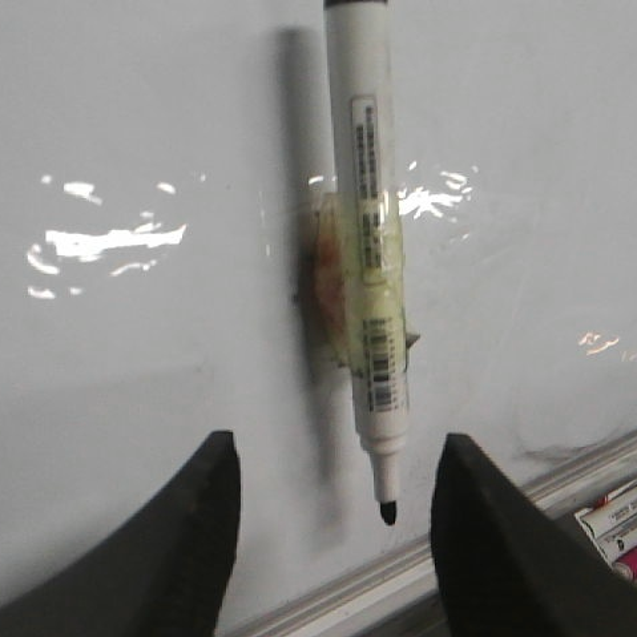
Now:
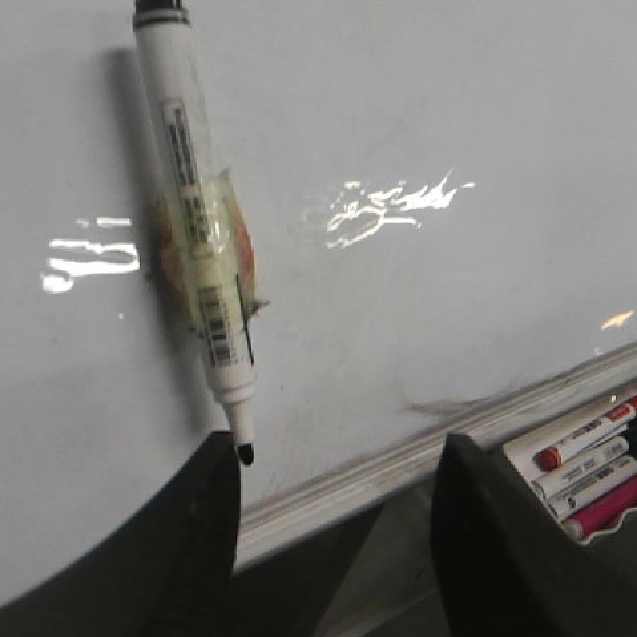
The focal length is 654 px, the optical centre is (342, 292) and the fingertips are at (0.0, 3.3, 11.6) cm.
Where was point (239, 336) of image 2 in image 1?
[401, 378]
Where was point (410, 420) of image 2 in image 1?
[522, 468]
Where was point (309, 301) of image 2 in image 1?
[442, 330]
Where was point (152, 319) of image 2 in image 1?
[294, 347]
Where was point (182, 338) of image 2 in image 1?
[321, 370]
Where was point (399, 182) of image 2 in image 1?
[537, 201]
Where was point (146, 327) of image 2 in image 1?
[288, 356]
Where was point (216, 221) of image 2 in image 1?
[393, 242]
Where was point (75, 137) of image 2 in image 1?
[236, 134]
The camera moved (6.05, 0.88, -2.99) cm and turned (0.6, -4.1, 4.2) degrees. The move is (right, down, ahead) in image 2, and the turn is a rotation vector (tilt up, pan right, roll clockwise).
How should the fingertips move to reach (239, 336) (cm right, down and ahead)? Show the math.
Match in image 1: (401, 378)
Lens distortion: small
With the camera's turn undone = (401, 378) rotated by (-0.6, 4.1, -4.2) degrees = (455, 379)
Shift in x = 455 − 239 = 216 px
Pixels from centre = 455 − 342 = 113 px
Depth = (focal length × move right − pixels from centre × move ahead) ÷ shift = (654 × 6.05 − 113 × (-2.99)) ÷ 216 = (3956.7 − (-337.87)) ÷ 216 = 4294.57 ÷ 216 = 19.9 cm
Right of the camera = (x − centre x) × depth ÷ focal length = (239 − 342) × 19.9 ÷ 654 = -3.1 cm
Down from the camera = (y − centre y) × depth ÷ focal length = (336 − 292) × 19.9 ÷ 654 = 1.3 cm
From the fingertips = (right, down, depth) − fingertips = (-3.1, 1.3, 19.9) − (0.0, 3.3, 11.6) = (-3.1, -2.0, 8.3) cm
Between the fingers? no
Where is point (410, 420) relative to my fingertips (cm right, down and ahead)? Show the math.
Match in image 1: (522, 468)
Lens distortion: small
With the camera's turn undone = (522, 468) rotated by (-0.6, 4.1, -4.2) degrees = (587, 464)
Shift in x = 587 − 410 = 177 px
Pixels from centre = 587 − 342 = 245 px
Depth = (focal length × move right − pixels from centre × move ahead) ÷ shift = (654 × 6.05 − 245 × (-2.99)) ÷ 177 = (3956.7 − (-732.55)) ÷ 177 = 4689.25 ÷ 177 = 26.5 cm
Right of the camera = (x − centre x) × depth ÷ focal length = (410 − 342) × 26.5 ÷ 654 = 2.8 cm
Down from the camera = (y − centre y) × depth ÷ focal length = (420 − 292) × 26.5 ÷ 654 = 5.2 cm
From the fingertips = (right, down, depth) − fingertips = (2.8, 5.2, 26.5) − (0.0, 3.3, 11.6) = (2.8, 1.9, 14.9) cm
Between the fingers? no
